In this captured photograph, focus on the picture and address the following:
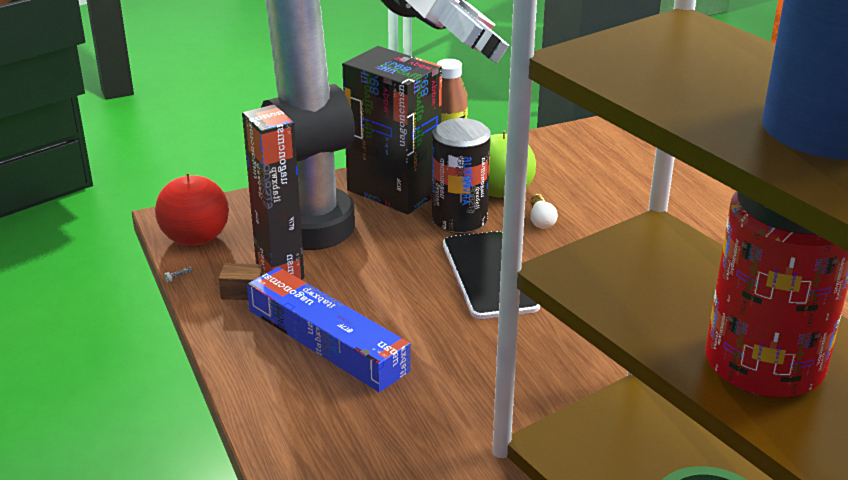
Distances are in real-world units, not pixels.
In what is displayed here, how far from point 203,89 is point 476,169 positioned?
2313mm

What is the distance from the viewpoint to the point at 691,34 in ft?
2.809

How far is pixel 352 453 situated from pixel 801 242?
47.5 cm

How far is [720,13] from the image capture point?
398.3 cm

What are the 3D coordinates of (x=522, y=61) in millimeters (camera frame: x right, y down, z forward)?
(70, -128, 818)

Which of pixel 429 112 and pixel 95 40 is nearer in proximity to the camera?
pixel 429 112

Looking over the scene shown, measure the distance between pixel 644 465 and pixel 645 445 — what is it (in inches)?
1.01

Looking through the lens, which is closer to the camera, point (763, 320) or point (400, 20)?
point (763, 320)

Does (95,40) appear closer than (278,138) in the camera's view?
No

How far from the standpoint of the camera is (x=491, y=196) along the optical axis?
4.641 ft

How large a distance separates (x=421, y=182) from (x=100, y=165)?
1.896 meters

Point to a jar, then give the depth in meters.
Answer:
[774,303], 0.744 meters

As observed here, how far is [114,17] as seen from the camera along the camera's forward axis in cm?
328.0

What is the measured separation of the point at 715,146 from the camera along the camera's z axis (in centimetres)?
70.7

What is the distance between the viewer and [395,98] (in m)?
1.304

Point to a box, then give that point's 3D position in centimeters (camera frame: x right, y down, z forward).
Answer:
(392, 126), at (-3.7, -13.2, 132.7)

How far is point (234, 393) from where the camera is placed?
1.100 metres

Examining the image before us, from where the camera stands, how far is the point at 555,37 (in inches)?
106.69

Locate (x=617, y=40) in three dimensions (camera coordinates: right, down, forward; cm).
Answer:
(14.3, -14.8, 84.6)
